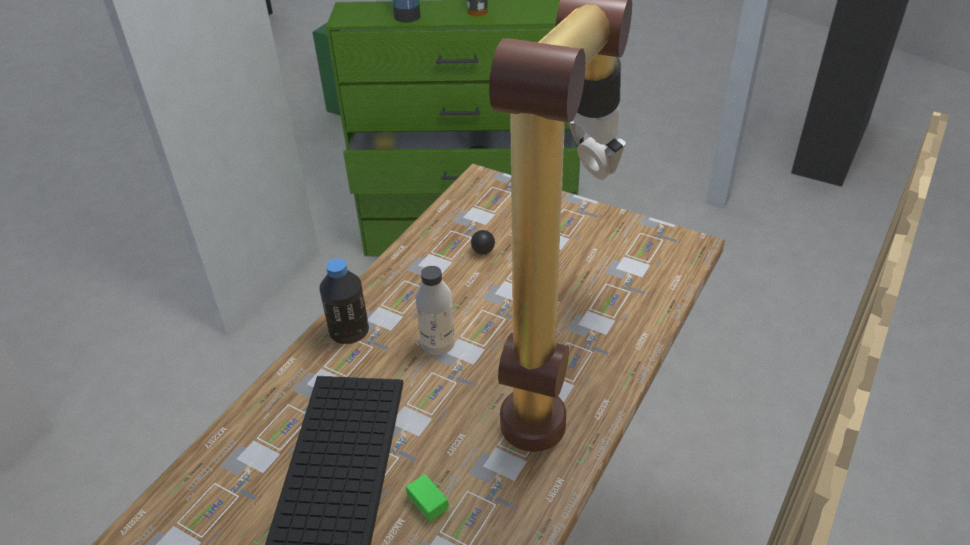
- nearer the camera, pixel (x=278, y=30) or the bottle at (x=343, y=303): the bottle at (x=343, y=303)
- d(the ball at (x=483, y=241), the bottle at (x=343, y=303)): 0.29 metres
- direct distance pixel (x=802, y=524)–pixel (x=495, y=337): 0.64 metres
